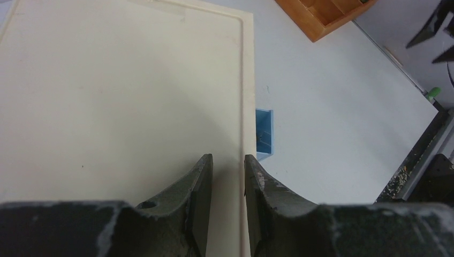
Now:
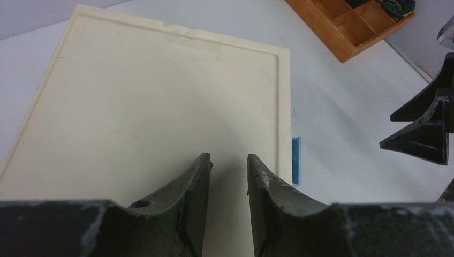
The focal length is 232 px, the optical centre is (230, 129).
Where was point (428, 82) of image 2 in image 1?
[392, 60]
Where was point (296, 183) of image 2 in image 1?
[268, 152]
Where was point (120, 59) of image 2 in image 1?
[79, 18]
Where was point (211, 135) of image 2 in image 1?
[176, 92]
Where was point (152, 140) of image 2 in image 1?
[116, 97]
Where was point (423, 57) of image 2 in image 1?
[388, 37]
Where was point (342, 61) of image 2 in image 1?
[313, 41]
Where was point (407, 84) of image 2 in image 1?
[373, 63]
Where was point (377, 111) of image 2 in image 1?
[346, 88]
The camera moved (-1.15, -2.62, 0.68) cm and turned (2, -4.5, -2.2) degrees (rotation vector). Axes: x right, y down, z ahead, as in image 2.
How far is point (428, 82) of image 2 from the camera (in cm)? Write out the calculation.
Same point in image 1: (392, 60)
Lens distortion: small
Without the rotation = (392, 60) rotated by (-2, 4.5, 2.2) degrees = (422, 72)
Shift in y = 72 - 82 = -10 px
Pixels from centre = 72 - 129 = -57 px
Depth = (focal length · move down - pixels from centre · move ahead) / shift = (232 · (-2.62) - (-57) · 0.68) / (-10) = (-607.84 - (-38.76)) / (-10) = -569.08 / (-10) = 56.9 cm
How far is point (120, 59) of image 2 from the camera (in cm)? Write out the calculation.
Same point in image 1: (79, 18)
Lens distortion: small
Without the rotation = (79, 18) rotated by (-2, 4.5, 2.2) degrees = (110, 27)
Shift in y = 27 - 59 = -32 px
Pixels from centre = 27 - 129 = -102 px
Depth = (focal length · move down - pixels from centre · move ahead) / shift = (232 · (-2.62) - (-102) · 0.68) / (-32) = (-607.84 - (-69.36)) / (-32) = -538.48 / (-32) = 16.8 cm
